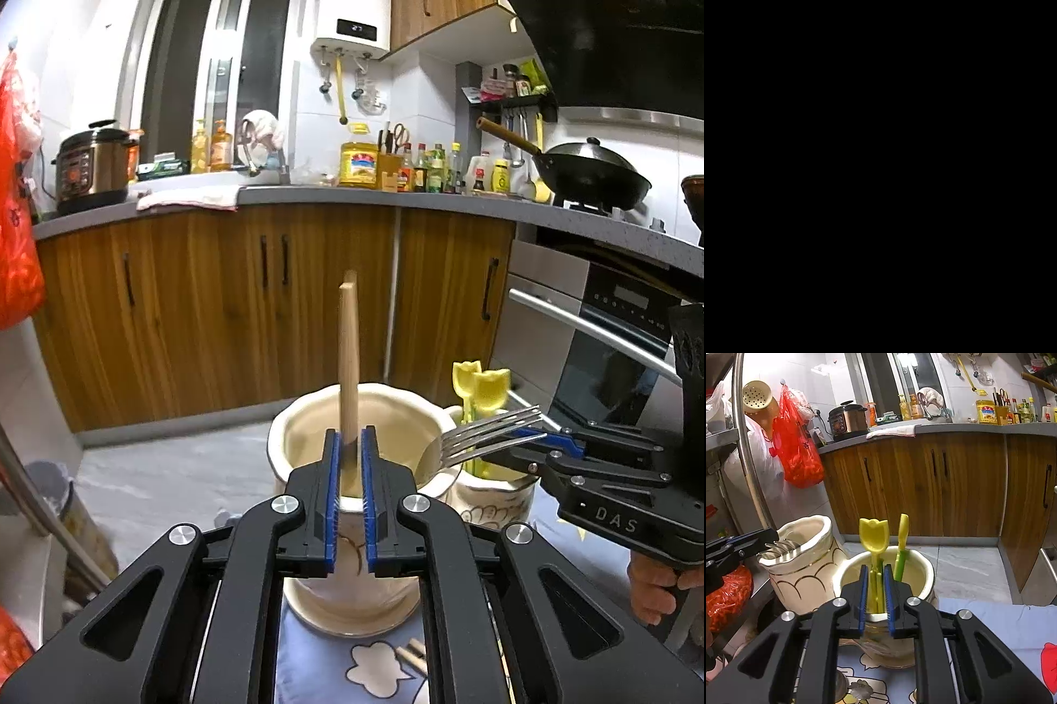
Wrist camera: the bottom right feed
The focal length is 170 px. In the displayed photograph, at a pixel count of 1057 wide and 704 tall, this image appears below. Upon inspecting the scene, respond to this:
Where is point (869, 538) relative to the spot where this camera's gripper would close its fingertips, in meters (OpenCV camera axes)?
(-0.006, -0.029, 0.008)

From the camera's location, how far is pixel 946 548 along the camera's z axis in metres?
1.08

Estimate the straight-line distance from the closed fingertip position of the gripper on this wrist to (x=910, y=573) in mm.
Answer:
34

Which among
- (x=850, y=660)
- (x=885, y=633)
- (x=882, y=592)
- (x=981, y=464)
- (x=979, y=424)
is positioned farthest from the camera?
(x=981, y=464)

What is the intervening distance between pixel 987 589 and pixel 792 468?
1.20m

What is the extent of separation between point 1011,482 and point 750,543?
997 mm

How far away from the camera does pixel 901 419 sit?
48.20 inches

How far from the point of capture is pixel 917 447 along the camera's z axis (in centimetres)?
81.3

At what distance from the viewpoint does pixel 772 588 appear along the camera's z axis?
1.281 feet

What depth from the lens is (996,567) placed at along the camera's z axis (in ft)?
2.67

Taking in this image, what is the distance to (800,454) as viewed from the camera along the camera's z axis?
2.459ft

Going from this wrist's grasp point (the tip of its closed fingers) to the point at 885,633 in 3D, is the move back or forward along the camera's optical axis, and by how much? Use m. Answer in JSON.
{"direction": "back", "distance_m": 0.029}

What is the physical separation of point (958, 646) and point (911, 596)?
37 millimetres

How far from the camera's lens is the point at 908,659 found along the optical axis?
5.14 inches

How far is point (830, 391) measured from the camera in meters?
1.05

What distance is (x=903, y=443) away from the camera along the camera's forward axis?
82.3 cm

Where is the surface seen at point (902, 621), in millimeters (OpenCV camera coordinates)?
(10, 43, 68)

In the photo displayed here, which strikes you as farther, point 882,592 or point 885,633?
point 882,592

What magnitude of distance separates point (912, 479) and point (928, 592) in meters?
0.89

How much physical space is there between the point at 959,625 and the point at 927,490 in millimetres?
937

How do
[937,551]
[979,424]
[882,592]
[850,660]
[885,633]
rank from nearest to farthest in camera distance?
[885,633] → [882,592] → [850,660] → [979,424] → [937,551]

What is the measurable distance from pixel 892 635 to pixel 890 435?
0.92m

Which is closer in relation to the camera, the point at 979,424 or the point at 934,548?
the point at 979,424

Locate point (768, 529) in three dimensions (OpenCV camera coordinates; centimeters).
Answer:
(-10.0, 0.1, 12.2)

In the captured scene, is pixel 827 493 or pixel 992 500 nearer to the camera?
pixel 992 500

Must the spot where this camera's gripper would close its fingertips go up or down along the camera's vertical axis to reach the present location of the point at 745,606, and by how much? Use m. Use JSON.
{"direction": "down", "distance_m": 0.166}

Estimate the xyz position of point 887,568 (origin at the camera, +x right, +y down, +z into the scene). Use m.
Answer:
(0.004, 0.028, 0.115)
